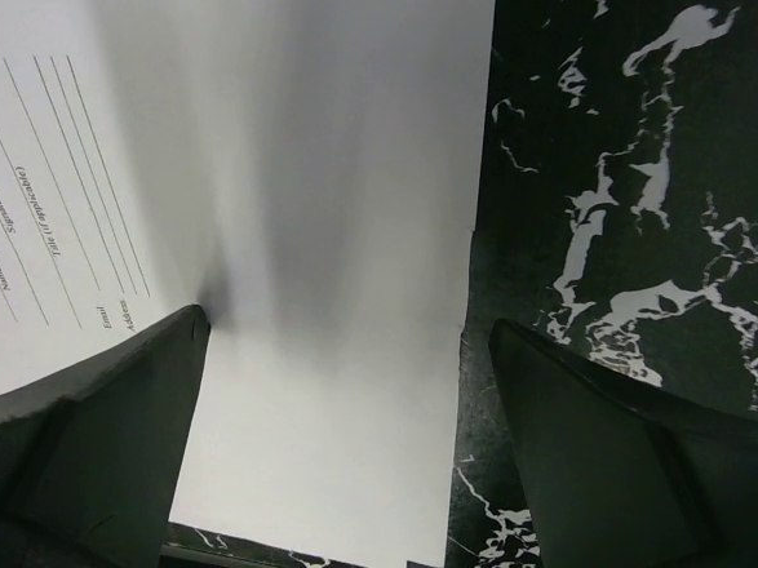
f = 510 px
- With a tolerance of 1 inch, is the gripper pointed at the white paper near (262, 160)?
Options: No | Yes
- No
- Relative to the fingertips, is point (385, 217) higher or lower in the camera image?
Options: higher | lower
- higher
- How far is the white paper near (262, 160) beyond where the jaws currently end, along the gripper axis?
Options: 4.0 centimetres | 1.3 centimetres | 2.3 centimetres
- 4.0 centimetres
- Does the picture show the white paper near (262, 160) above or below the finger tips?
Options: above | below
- above
